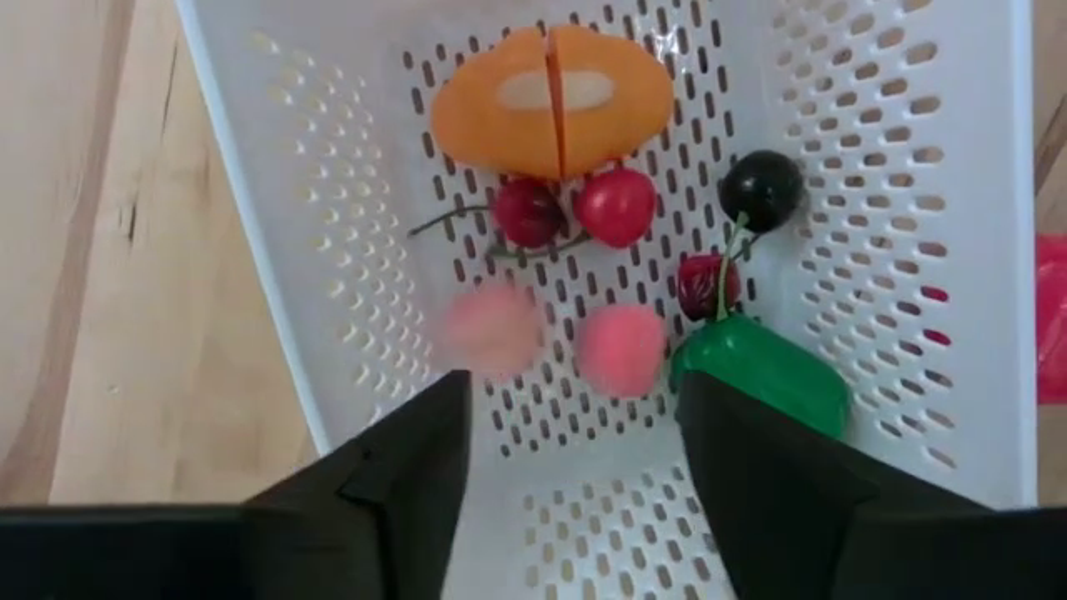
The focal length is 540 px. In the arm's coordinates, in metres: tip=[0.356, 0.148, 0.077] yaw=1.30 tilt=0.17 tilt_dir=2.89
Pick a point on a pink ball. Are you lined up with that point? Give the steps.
Pink ball: at (621, 347)
Spot straight below the gripper: (567, 317)
Error right in the image ≈ 0.016 m
Error up in the image ≈ -0.005 m
Image right, in the arm's axes = (cos(yaw), sin(yaw)) = (cos(1.30), sin(1.30)) = (0.267, 0.964)
Image up, in the arm's axes = (-sin(yaw), cos(yaw)) = (-0.964, 0.267)
Move = error right * image right + error up * image up = 0.016 * (0.267, 0.964) + (-0.005) * (-0.964, 0.267) = (0.009, 0.014) m
Goal = tip + move = (0.356, 0.148) + (0.009, 0.014) = (0.365, 0.162) m
Distance to move = sqrt(0.009^2 + 0.014^2) = 0.017 m
Lined up (within 0.02 m)? 0.017 < 0.02, so yes
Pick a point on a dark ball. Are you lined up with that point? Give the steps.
Dark ball: at (762, 187)
Spot straight below the gripper: (567, 317)
Error right in the image ≈ 0.058 m
Error up in the image ≈ 0.044 m
Image right, in the arm's axes = (cos(yaw), sin(yaw)) = (cos(1.30), sin(1.30)) = (0.267, 0.964)
Image up, in the arm's axes = (-sin(yaw), cos(yaw)) = (-0.964, 0.267)
Move = error right * image right + error up * image up = 0.058 * (0.267, 0.964) + 0.044 * (-0.964, 0.267) = (-0.027, 0.068) m
Goal = tip + move = (0.356, 0.148) + (-0.027, 0.068) = (0.329, 0.216) m
Distance to move = sqrt((-0.027)^2 + 0.068^2) = 0.073 m
Lined up (within 0.02 m)? 0.073 >= 0.02, so no
